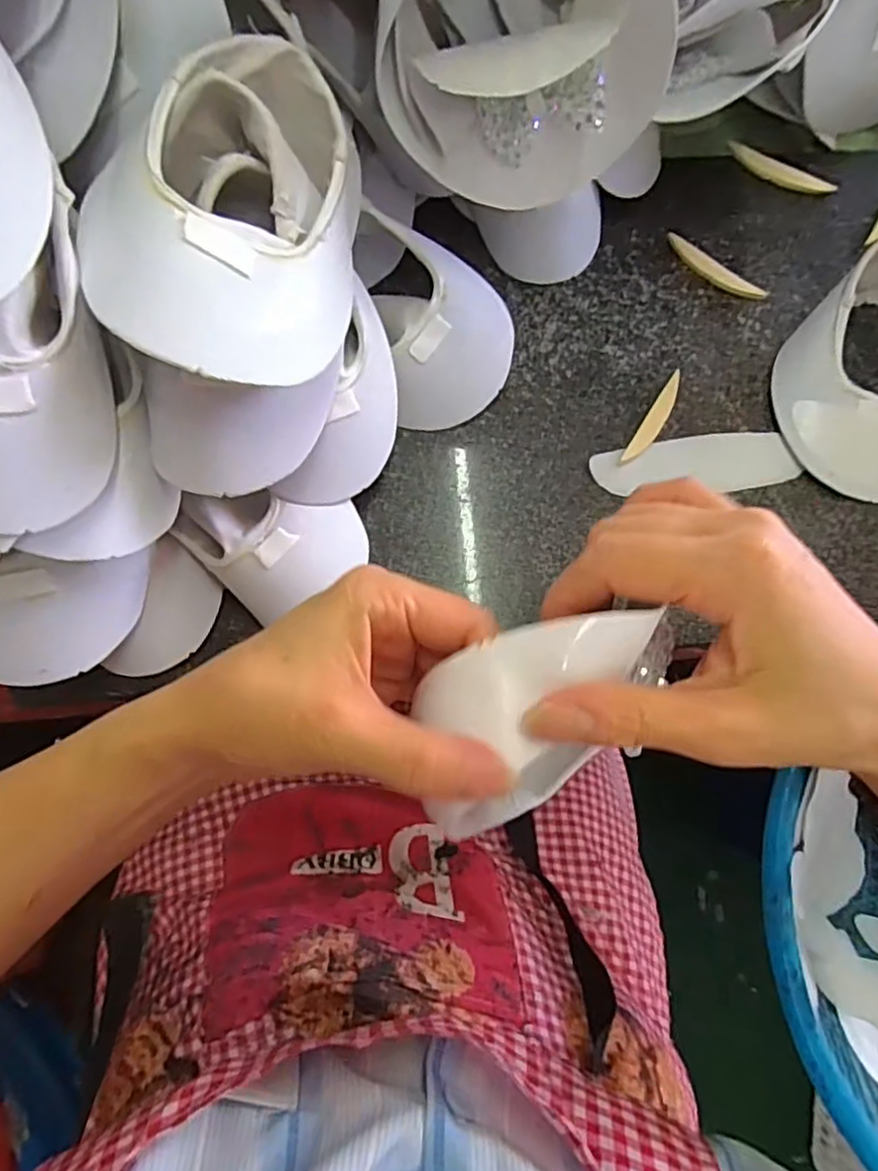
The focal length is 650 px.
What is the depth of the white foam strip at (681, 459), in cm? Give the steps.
Endpoints: (590, 475), (793, 458)
Real size ≈ 12.4 cm
Size in pixels = √((793 − 590)² + (475 − 458)²) = 204 px
Depth = focal length × real size ÷ size in pixels = 650 × 12.4 ÷ 204 = 39.5 cm
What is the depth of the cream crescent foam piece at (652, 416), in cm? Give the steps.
Endpoints: (680, 371), (622, 464)
Real size ≈ 6.7 cm
Size in pixels = √((680 − 622)² + (464 − 371)²) = 110 px
Depth = focal length × real size ÷ size in pixels = 650 × 6.7 ÷ 110 = 39.6 cm
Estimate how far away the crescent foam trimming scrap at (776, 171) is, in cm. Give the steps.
Endpoints: (727, 143), (836, 191)
Real size ≈ 8.2 cm
Size in pixels = √((836 − 727)² + (191 − 143)²) = 119 px
Depth = focal length × real size ÷ size in pixels = 650 × 8.2 ÷ 119 = 44.8 cm
